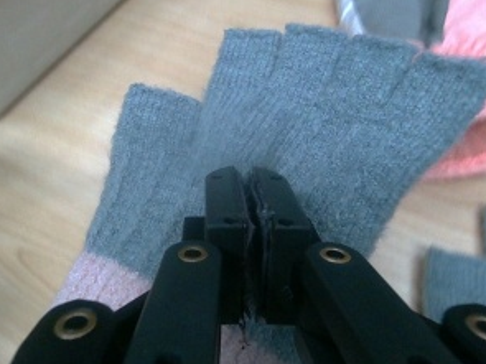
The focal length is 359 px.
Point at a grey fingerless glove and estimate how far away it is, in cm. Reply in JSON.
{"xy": [318, 126], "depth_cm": 14.8}
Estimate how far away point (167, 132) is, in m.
0.17
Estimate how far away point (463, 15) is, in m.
0.20
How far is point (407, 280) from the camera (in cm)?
16.9
